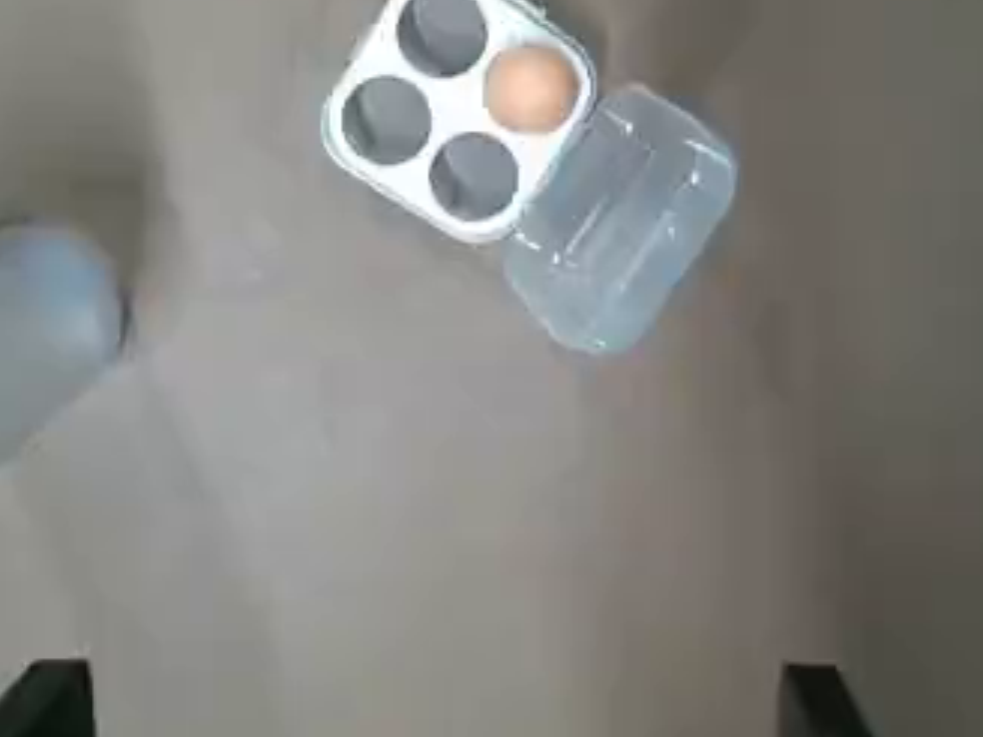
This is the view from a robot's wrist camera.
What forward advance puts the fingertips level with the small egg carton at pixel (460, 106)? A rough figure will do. 0.38 m
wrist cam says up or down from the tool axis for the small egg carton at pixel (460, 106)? Up
